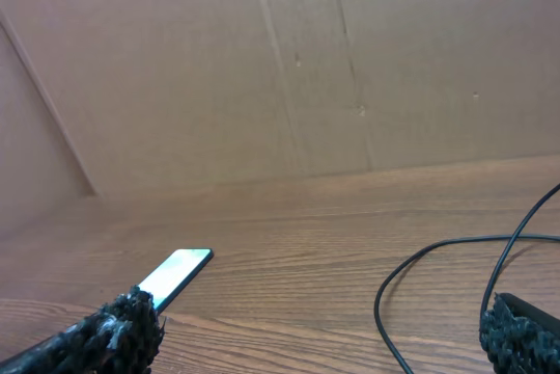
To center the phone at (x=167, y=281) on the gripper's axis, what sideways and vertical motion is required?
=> 23 centimeters left / 24 centimeters down.
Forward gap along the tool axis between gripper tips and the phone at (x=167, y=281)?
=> About 29 centimeters.
